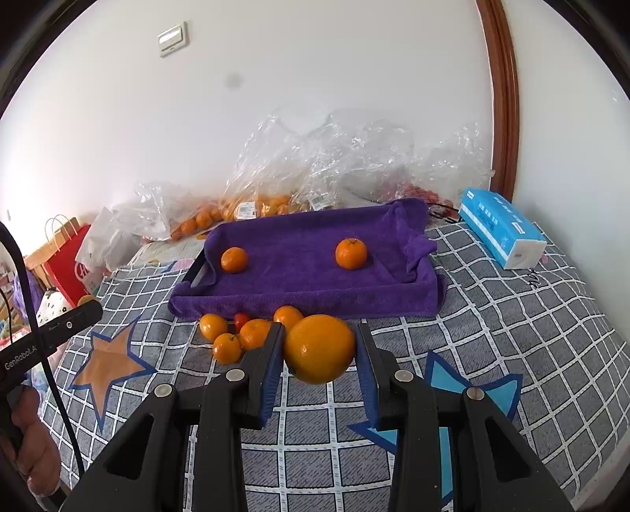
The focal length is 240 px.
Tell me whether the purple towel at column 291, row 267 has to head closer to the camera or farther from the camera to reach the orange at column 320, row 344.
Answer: Closer.
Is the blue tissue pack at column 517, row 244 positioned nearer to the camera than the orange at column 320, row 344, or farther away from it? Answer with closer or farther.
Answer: Farther.
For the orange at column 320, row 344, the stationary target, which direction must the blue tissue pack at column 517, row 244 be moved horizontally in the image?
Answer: Left.
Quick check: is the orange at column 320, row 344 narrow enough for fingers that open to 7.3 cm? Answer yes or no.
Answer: Yes.
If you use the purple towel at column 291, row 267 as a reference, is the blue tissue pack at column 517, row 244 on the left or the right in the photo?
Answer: Right.
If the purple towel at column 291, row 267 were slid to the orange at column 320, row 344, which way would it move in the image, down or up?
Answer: Down.
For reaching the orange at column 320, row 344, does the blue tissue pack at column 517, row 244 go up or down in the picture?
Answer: Down.
